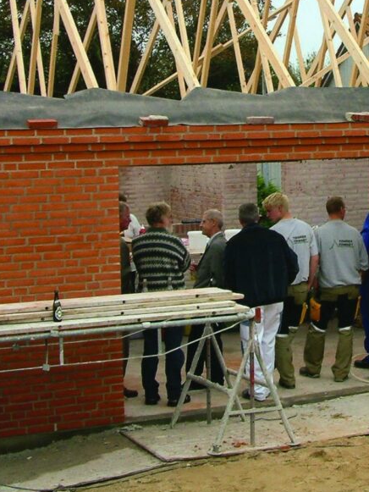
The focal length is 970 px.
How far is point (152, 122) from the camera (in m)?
8.703
